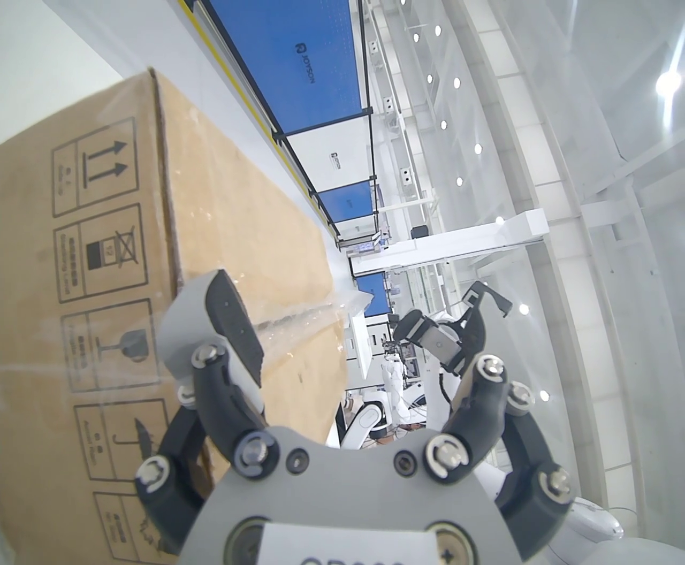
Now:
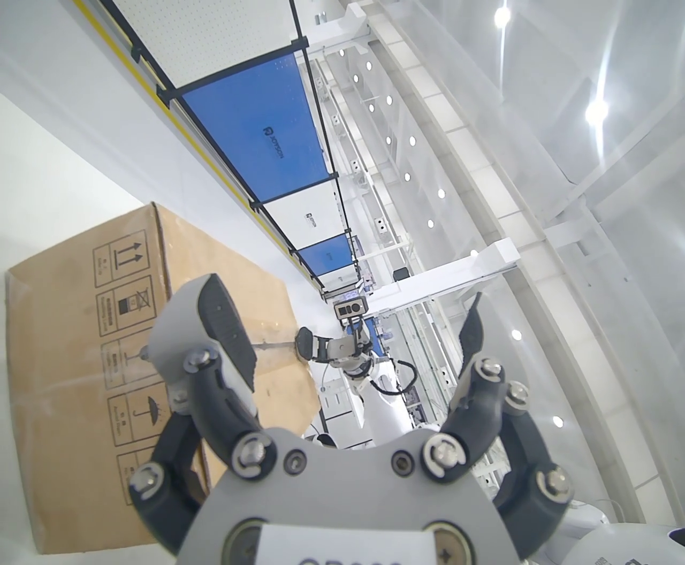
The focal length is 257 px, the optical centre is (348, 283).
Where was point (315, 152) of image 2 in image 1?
[348, 81]
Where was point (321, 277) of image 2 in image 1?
[338, 224]
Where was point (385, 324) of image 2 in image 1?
[394, 280]
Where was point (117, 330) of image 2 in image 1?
[85, 297]
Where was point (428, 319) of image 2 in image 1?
[439, 280]
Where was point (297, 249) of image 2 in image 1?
[317, 191]
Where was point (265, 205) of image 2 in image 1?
[289, 138]
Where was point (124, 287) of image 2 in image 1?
[96, 220]
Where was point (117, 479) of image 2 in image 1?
[97, 523]
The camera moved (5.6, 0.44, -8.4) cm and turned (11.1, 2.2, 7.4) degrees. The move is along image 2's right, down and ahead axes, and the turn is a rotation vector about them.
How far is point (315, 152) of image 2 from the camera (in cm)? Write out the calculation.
In image 1: (348, 81)
Lens distortion: small
With the camera's turn undone = (348, 81) rotated by (-11.1, -2.2, -7.4) degrees = (319, 153)
Disparity in x = 319 - 315 = 4 px, too small to triangulate
Depth ≈ 283.9 cm
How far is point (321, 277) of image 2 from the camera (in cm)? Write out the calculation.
In image 1: (338, 224)
Lens distortion: small
With the camera's turn undone = (338, 224) rotated by (-11.1, -2.2, -7.4) degrees = (324, 277)
Disparity in x = 324 - 321 = 3 px, too small to triangulate
Depth ≈ 613.0 cm
